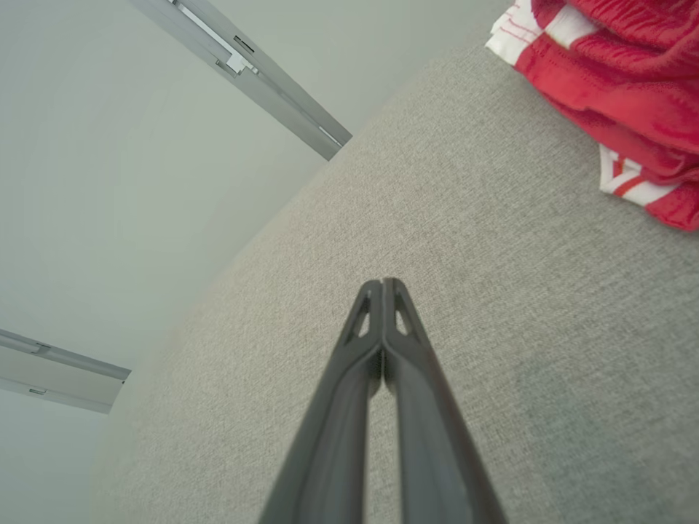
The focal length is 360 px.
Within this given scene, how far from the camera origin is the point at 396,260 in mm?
212

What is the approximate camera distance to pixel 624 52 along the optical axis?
12.1cm

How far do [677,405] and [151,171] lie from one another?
79.2cm

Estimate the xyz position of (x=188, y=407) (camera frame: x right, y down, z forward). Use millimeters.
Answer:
(-148, 135, 339)

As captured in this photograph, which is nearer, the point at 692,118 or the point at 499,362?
the point at 692,118

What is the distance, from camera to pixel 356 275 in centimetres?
23.3

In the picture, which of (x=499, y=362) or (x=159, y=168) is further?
(x=159, y=168)

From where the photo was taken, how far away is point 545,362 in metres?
0.128

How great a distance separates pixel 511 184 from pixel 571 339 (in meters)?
0.083

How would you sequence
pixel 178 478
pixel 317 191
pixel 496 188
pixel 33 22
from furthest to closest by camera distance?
pixel 33 22 > pixel 317 191 > pixel 178 478 > pixel 496 188

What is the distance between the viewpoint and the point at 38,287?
0.859 meters

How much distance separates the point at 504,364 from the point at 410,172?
0.487ft

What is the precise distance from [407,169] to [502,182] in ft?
0.272

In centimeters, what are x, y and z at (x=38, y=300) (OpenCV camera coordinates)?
(-75.8, 9.5, 89.1)

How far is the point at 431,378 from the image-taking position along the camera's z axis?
2.68 inches

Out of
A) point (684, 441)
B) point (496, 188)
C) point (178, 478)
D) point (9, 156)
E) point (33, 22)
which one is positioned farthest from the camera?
point (9, 156)

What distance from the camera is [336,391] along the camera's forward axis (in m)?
0.068

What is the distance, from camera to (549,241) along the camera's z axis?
14.7 centimetres

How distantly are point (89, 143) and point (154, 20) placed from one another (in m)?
0.256

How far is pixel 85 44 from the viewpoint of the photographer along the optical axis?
1.767 ft

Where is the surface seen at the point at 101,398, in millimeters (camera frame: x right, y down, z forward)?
(-735, 406, 1086)

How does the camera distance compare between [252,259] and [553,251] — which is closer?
[553,251]

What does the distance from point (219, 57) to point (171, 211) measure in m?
0.337
